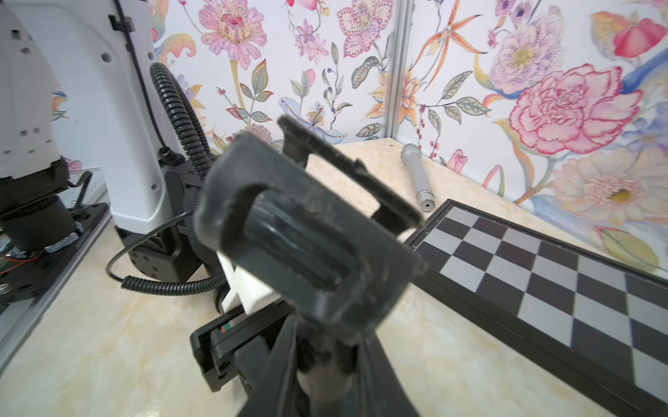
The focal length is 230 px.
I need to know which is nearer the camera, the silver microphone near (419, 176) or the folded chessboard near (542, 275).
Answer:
folded chessboard
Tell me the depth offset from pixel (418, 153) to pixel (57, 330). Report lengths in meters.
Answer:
-0.288
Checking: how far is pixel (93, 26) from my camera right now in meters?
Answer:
0.158
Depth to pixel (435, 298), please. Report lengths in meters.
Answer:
0.274
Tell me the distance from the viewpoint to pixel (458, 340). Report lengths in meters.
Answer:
0.238
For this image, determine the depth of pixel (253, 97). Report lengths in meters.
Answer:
0.634
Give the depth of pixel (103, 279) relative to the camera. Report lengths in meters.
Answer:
0.306
